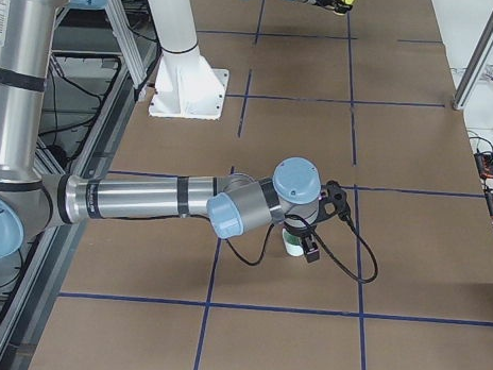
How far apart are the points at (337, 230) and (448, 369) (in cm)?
44.7
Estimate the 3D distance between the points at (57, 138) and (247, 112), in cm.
147.6
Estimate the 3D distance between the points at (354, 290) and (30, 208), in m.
0.763
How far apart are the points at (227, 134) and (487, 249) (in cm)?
89.1
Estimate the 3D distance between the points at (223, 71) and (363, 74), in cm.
55.6
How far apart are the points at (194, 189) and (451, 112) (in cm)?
107.2
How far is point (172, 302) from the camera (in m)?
1.025
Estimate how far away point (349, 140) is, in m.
1.352
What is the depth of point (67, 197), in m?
0.706
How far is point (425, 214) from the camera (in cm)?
118.7
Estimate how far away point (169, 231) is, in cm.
114.8
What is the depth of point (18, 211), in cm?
58.0
